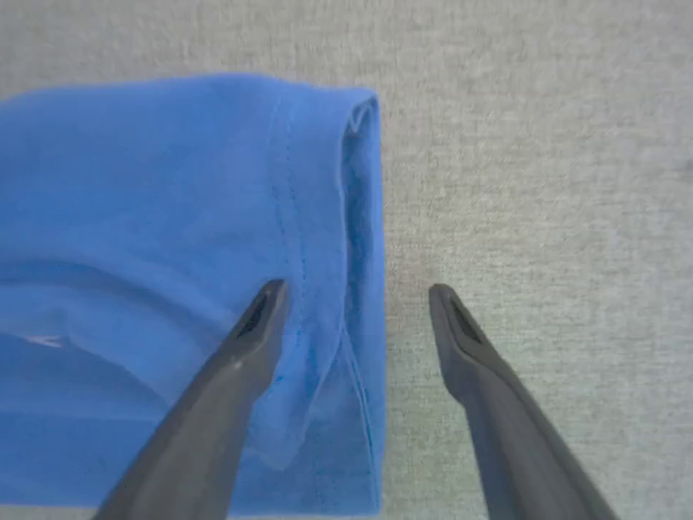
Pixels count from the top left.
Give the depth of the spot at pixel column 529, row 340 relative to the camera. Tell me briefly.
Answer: About 11.0 cm from the camera.
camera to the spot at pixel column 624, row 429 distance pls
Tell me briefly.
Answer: 11.2 cm from the camera.
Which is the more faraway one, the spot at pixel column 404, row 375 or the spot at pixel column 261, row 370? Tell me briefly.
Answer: Farther: the spot at pixel column 404, row 375
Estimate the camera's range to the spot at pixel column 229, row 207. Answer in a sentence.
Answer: I'd estimate 9.7 cm.
